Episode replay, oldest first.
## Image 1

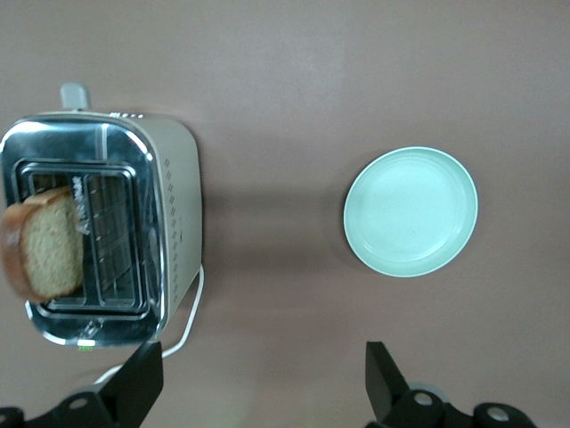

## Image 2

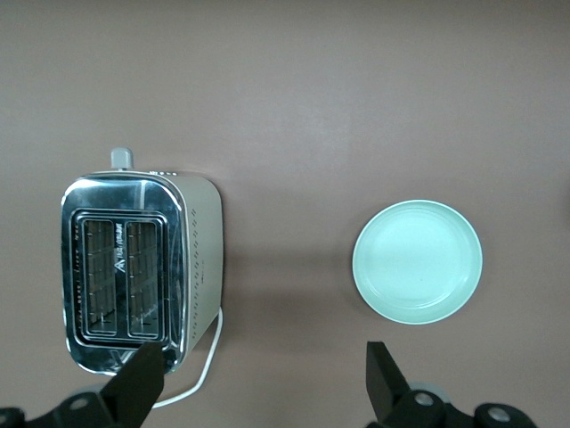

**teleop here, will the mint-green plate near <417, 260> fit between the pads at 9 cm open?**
no

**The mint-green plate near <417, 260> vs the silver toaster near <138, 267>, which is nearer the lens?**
the silver toaster

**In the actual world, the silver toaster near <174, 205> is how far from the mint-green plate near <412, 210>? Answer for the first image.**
34.5 cm

